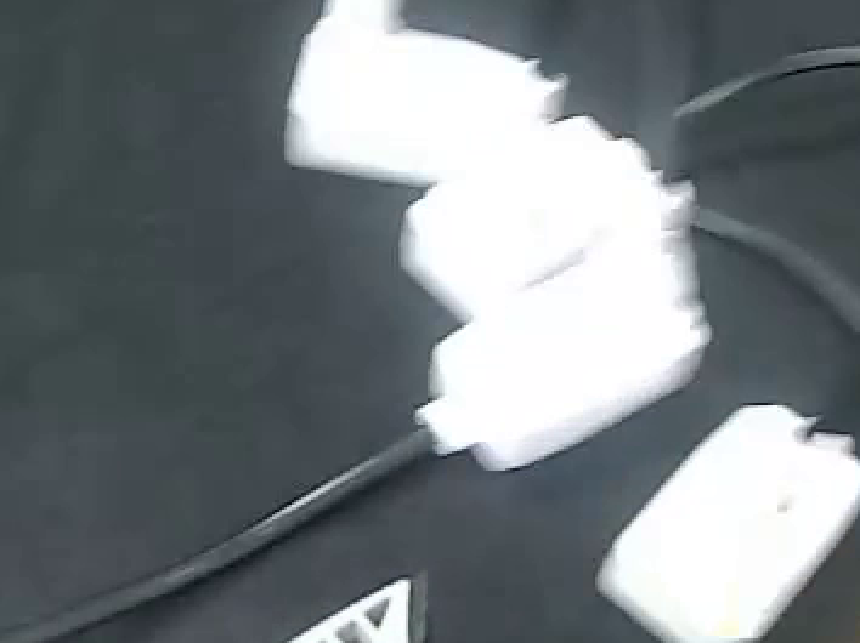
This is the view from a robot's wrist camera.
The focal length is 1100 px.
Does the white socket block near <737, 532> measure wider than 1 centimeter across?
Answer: yes
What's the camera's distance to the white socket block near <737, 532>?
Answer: 20.3 centimeters
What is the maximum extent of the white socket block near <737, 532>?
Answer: 5.3 centimeters
